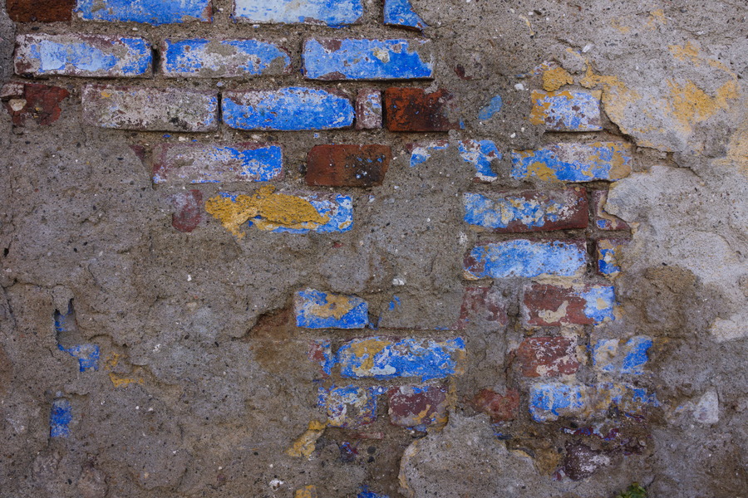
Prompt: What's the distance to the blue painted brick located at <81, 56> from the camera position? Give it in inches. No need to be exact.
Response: 47 in

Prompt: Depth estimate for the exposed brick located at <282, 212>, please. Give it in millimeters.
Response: 1242 mm

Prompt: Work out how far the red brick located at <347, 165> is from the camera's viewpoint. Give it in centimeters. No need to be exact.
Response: 125 cm

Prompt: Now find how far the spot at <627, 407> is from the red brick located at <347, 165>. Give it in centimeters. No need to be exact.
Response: 68 cm

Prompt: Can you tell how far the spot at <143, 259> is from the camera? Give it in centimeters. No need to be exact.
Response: 123 cm

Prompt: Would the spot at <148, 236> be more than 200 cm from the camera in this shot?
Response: No

